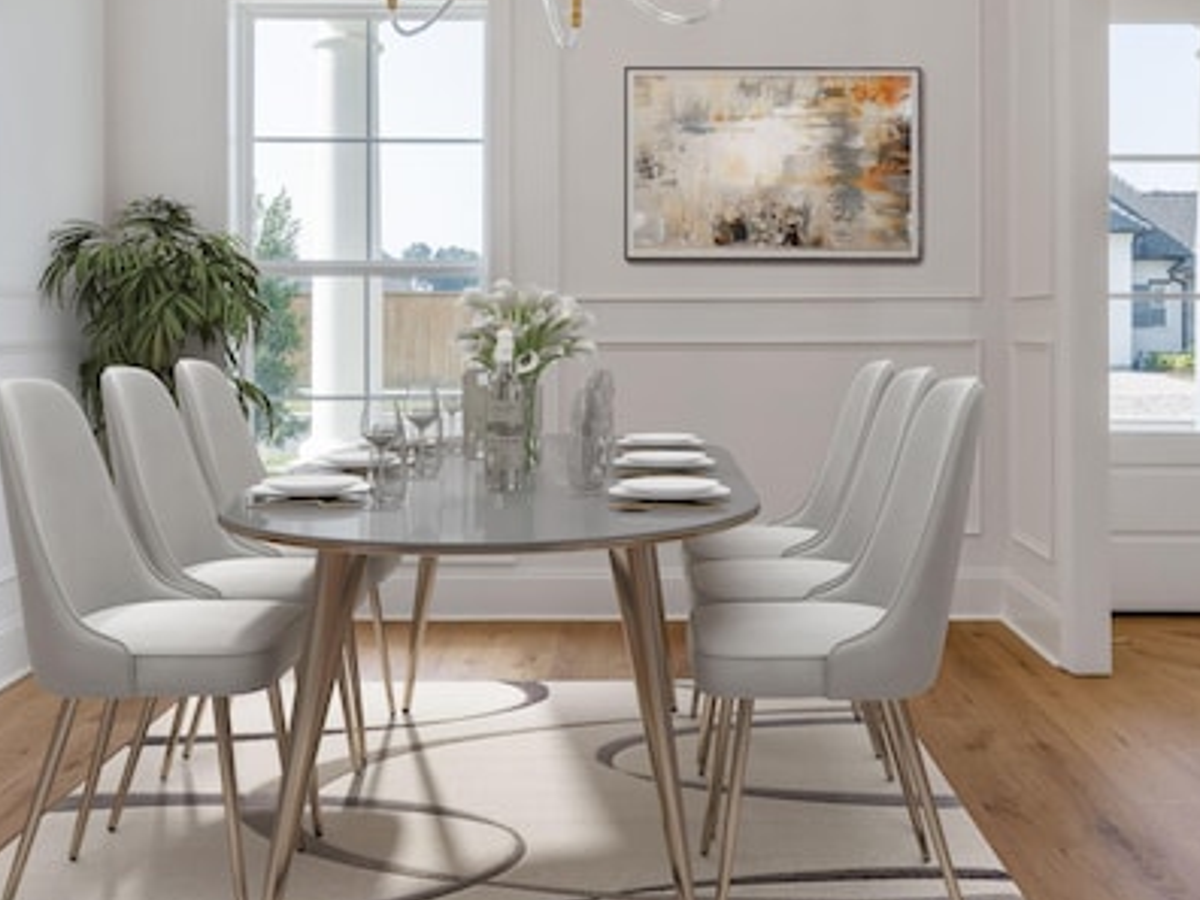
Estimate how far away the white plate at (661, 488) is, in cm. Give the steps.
Opposite edges: (607, 488), (730, 488)
True span ~ 24.0 cm
Span in pixels = 730 - 607 = 123 px
Focal length ~ 1370 px
Depth = focal length * true span / span in pixels = 1370 * 24.0 / 123 = 267.3 cm
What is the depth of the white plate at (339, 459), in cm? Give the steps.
Opposite edges: (293, 468), (397, 458)
True span ~ 23.4 cm
Span in pixels = sqrt((397 - 293)**2 + (468 - 458)**2) = 104 px
Depth = focal length * true span / span in pixels = 1370 * 23.4 / 104 = 308.2 cm
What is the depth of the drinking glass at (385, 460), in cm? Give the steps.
Opposite edges: (382, 401), (388, 507)
True span ~ 21.3 cm
Span in pixels = sqrt((388 - 382)**2 + (507 - 401)**2) = 106 px
Depth = focal length * true span / span in pixels = 1370 * 21.3 / 106 = 275.3 cm
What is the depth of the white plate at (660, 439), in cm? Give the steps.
Opposite edges: (616, 441), (703, 440)
True span ~ 24.5 cm
Span in pixels = sqrt((703 - 616)**2 + (441 - 440)**2) = 87 px
Depth = focal length * true span / span in pixels = 1370 * 24.5 / 87 = 385.8 cm
